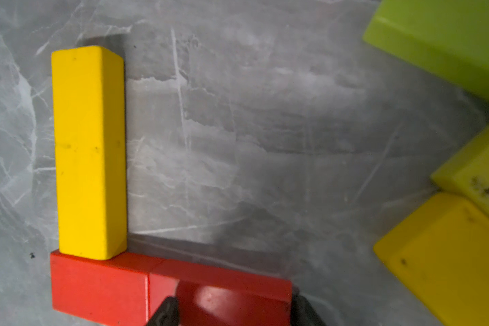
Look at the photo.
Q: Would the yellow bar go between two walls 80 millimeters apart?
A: yes
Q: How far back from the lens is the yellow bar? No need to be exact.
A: 104 millimeters
